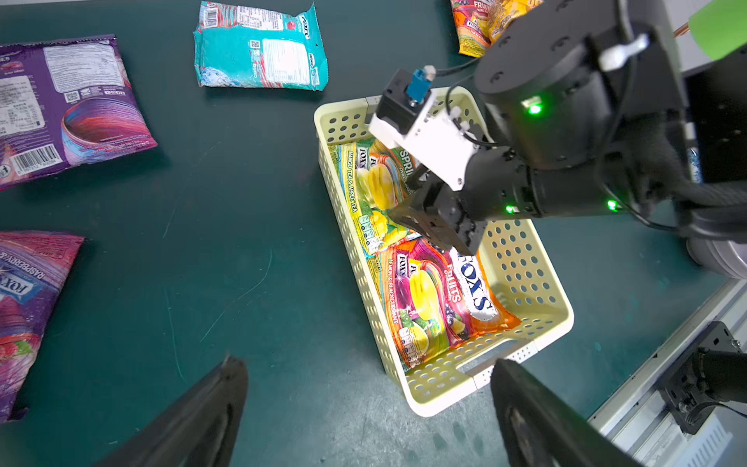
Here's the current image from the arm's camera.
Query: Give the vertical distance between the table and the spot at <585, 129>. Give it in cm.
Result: 23.3 centimetres.
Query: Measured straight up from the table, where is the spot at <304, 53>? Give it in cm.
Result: 2.1 centimetres.
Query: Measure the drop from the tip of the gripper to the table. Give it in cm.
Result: 21.4 centimetres.
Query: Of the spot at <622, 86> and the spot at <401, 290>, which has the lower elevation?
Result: The spot at <401, 290>.
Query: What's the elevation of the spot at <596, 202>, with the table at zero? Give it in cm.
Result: 21.0 centimetres.
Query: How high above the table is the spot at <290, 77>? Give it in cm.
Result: 1.8 centimetres.
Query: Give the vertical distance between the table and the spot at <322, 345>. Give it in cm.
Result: 0.0 centimetres.
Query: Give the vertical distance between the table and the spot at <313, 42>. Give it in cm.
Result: 1.7 centimetres.
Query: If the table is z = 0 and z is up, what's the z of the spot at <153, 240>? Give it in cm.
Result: 0.0 centimetres.
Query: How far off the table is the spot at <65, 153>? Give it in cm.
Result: 2.4 centimetres.
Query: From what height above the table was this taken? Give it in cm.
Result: 31.7 centimetres.
